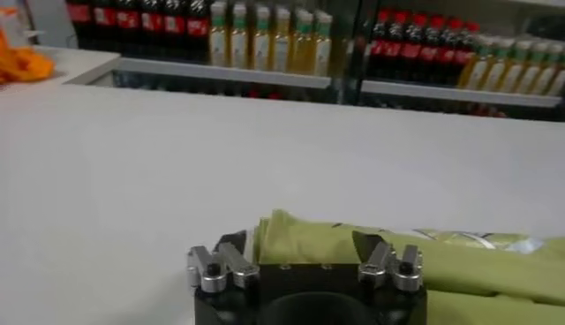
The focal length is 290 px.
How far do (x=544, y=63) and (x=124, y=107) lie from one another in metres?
1.467

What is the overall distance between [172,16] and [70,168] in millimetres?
782

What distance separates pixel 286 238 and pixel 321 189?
4.09 inches

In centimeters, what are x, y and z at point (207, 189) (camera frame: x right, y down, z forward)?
(-7.9, 2.3, 30.8)

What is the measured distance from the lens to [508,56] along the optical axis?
3.626 feet

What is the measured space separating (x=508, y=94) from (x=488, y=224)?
1.123 m

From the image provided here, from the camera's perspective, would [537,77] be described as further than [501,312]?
Yes

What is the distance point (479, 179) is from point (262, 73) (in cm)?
77.9

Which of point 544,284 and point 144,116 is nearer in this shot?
point 544,284

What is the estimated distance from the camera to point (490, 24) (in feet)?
4.431

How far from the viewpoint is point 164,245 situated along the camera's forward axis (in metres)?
0.238

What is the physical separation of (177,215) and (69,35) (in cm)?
103.2

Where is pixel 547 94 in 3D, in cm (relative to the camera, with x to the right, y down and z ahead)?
(108.7, -29.6, 118.4)

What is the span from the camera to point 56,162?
0.317 metres

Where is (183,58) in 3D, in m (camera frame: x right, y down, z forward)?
(-0.339, -0.369, 0.988)

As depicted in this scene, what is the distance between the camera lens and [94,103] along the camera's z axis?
0.455 metres

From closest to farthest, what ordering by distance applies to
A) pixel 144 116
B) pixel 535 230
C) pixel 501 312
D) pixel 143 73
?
pixel 501 312 < pixel 535 230 < pixel 144 116 < pixel 143 73

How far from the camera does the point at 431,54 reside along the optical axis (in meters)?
1.060

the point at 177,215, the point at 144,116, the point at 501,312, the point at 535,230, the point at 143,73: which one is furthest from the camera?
the point at 143,73

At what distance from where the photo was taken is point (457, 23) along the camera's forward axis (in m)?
1.039

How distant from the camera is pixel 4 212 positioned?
248mm

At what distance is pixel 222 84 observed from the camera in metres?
1.201

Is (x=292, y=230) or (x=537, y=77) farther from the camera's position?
(x=537, y=77)
